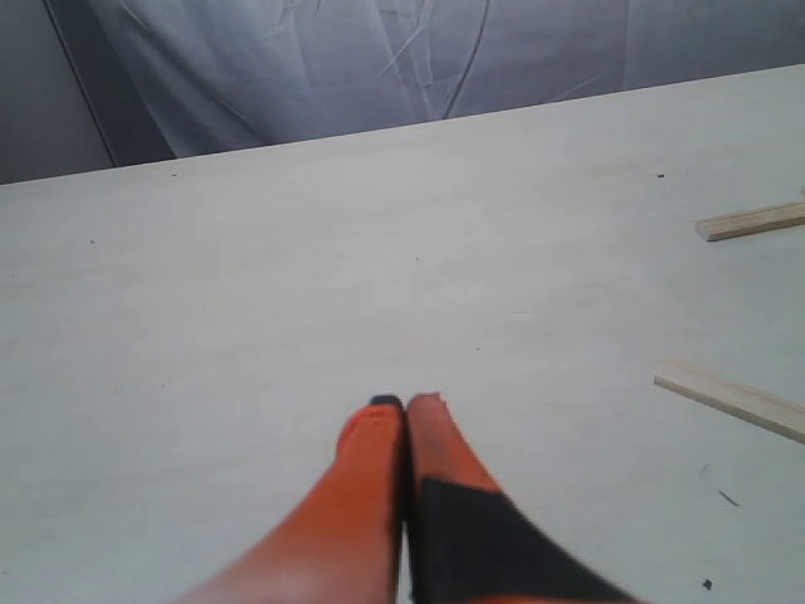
Q: How close are the fingertips to the smooth pale wooden strip @ <764, 409>, distance-wise (centimeters)?
A: 27.2cm
